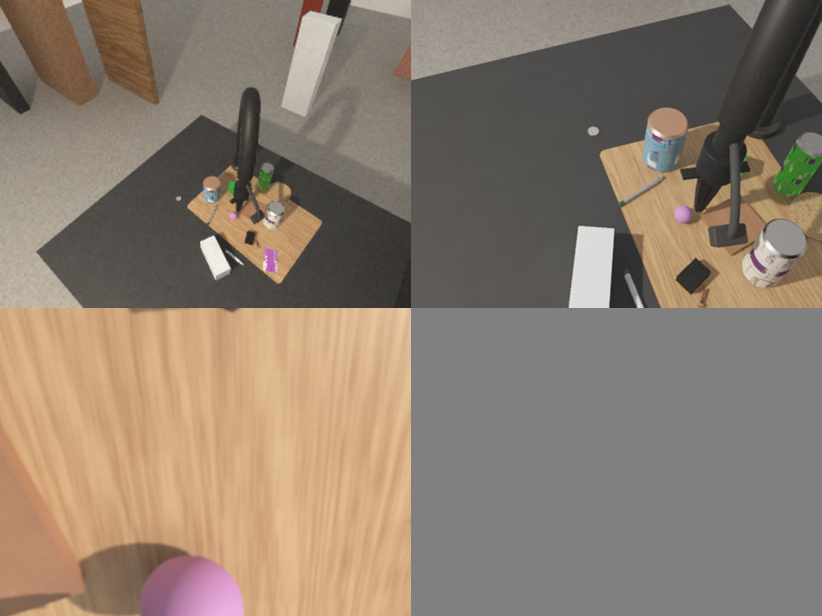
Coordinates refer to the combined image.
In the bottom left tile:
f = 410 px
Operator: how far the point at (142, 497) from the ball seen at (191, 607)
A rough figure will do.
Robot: I get 4 cm.
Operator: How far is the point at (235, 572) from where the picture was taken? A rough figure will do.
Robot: Maybe 14 cm.
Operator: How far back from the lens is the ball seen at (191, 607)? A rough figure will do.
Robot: Around 11 cm.
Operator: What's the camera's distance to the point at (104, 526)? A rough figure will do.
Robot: Estimated at 13 cm.
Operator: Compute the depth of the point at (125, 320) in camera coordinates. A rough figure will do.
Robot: 10 cm.
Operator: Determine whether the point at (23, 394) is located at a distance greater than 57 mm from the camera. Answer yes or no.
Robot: Yes
